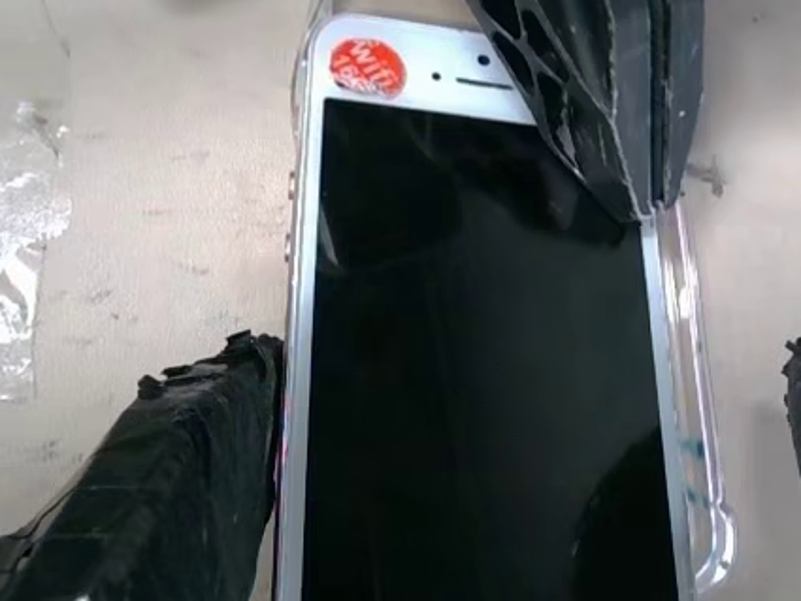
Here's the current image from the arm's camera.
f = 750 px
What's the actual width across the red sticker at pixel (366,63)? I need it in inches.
0.5 in
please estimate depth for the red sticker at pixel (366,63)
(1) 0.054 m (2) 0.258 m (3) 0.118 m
(3)
